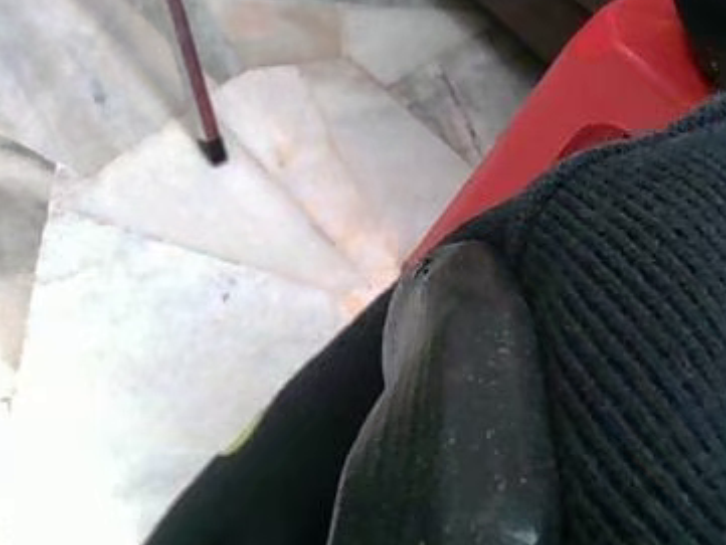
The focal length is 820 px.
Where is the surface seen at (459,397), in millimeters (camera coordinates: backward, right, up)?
(-66, 8, -10)

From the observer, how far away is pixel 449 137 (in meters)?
1.140

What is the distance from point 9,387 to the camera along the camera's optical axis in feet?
2.669

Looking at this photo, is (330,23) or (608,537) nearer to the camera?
(608,537)

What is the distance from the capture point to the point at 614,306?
0.214ft

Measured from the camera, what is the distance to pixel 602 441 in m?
0.060

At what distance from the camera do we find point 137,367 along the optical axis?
85.4cm

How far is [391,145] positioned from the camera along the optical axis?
1.104m

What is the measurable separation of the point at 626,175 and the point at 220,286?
0.868 m

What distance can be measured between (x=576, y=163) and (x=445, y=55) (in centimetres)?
119.6

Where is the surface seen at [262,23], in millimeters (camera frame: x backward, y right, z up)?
(-1158, -140, 354)

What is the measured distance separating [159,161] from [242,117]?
129 mm

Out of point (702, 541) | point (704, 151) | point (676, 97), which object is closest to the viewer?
point (702, 541)

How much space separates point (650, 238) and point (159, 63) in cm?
106.8

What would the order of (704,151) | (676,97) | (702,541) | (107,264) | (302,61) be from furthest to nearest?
(302,61), (107,264), (676,97), (704,151), (702,541)

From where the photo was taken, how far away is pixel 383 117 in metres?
1.126

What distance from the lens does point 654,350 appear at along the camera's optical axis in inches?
2.43

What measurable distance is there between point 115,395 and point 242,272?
7.53 inches

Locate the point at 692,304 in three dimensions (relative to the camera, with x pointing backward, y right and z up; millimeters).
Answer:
(-63, 27, -3)

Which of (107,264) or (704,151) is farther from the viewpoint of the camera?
(107,264)

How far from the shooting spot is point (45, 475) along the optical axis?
784mm

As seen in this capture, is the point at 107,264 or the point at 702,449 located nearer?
the point at 702,449
